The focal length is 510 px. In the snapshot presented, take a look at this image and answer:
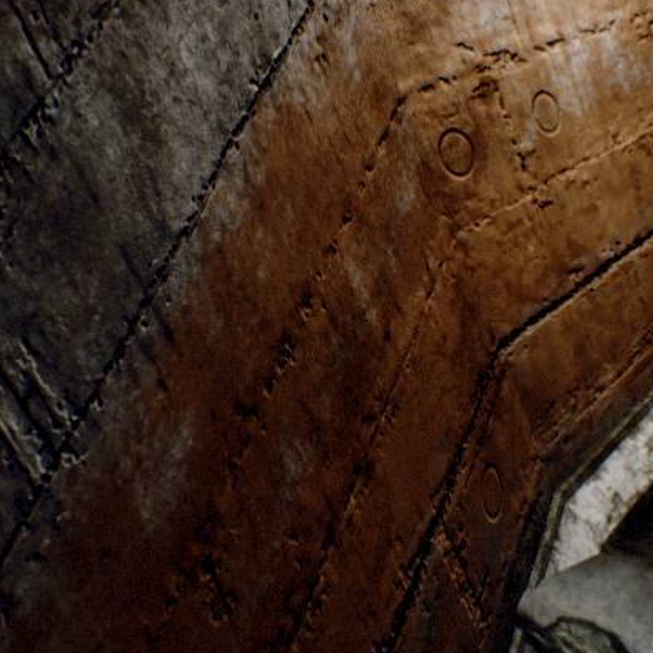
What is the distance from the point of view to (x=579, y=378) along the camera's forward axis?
1.43 m

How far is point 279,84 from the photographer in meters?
1.01

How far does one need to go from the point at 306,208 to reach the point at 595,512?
1.12 meters

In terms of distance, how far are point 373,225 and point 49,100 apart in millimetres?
629

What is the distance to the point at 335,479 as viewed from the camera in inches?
41.3

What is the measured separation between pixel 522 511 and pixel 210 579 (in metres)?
0.81

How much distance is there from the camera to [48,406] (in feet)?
2.66

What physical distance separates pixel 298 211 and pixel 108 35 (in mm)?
434

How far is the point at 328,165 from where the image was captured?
3.47ft

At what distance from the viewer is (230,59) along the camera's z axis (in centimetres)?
96

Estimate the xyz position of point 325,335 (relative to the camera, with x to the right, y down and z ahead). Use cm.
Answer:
(0, 2, 104)

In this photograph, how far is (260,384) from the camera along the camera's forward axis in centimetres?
98

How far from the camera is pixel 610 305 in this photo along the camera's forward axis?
1.51 metres

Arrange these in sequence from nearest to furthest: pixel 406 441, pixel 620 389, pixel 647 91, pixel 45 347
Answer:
pixel 45 347, pixel 406 441, pixel 620 389, pixel 647 91

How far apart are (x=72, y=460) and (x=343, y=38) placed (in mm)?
973

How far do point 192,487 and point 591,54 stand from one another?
1622 millimetres

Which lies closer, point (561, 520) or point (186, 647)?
point (186, 647)

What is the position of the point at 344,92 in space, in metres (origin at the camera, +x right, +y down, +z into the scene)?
(0.04, -0.50, 1.08)

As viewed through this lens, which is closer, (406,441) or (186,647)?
(186,647)

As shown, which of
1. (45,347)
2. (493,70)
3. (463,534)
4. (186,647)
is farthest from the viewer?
(493,70)

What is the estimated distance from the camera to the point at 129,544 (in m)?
0.86

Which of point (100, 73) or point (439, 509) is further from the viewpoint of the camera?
point (439, 509)

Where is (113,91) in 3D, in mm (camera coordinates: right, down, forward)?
(-357, -397, 864)
